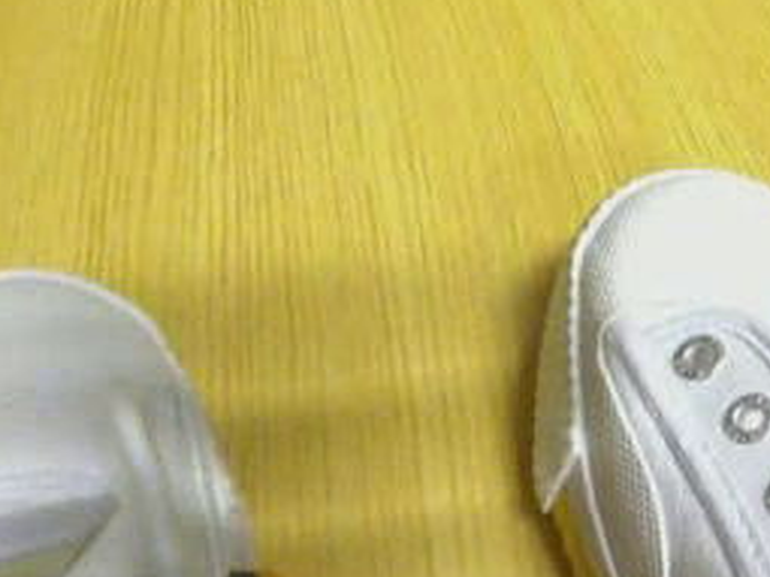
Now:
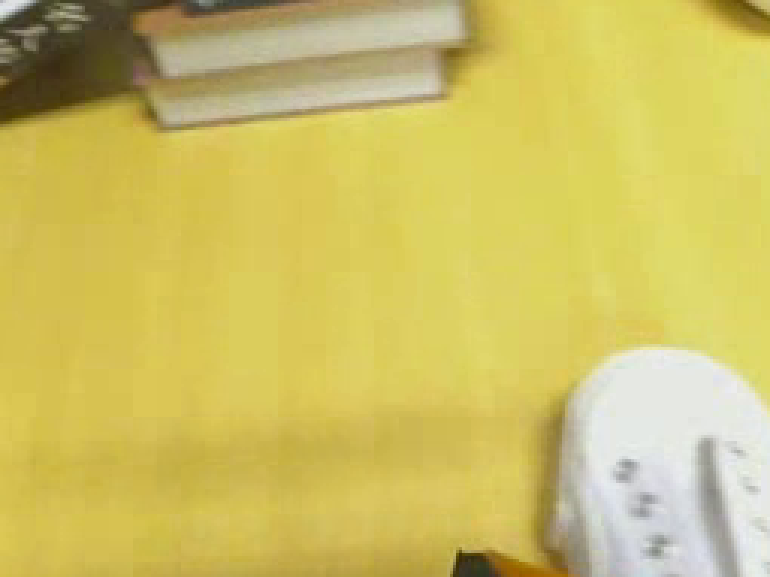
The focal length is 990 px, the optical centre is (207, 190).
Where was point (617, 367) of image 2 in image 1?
[648, 195]
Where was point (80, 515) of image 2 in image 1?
out of view
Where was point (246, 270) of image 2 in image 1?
[43, 87]
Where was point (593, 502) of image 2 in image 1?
[631, 392]
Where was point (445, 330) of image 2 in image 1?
[341, 163]
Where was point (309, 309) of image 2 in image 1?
[132, 136]
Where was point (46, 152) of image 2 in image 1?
out of view
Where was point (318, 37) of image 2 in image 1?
out of view
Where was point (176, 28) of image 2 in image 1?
out of view
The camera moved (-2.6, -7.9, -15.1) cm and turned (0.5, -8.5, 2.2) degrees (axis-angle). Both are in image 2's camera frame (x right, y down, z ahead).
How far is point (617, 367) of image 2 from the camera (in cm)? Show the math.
In image 1: (648, 195)
Lens distortion: too large to triangulate
Estimated depth ≈ 35.0 cm
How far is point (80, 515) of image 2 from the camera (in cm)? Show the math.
In image 1: out of view, so can't triangulate
Estimated depth ≈ 40.2 cm
